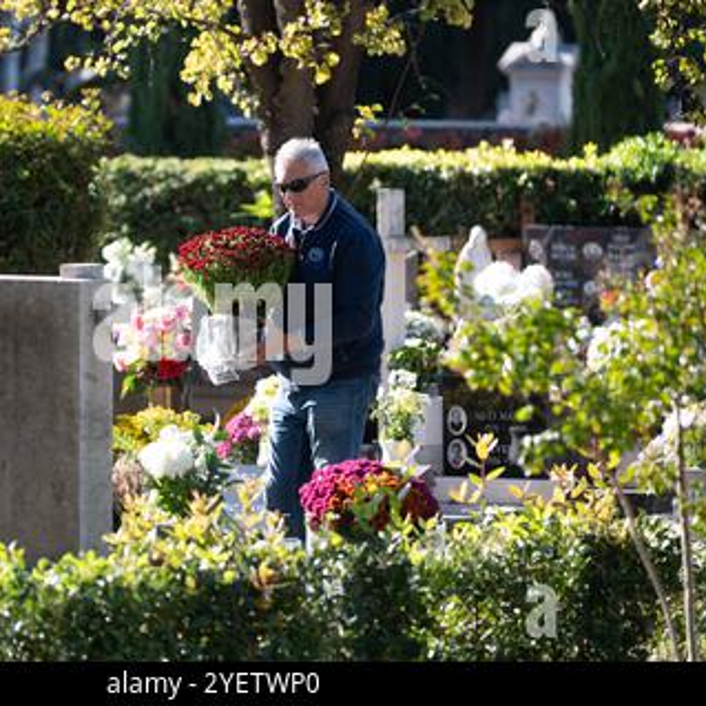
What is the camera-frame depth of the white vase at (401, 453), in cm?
1967.2
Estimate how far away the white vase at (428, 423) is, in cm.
2250.0
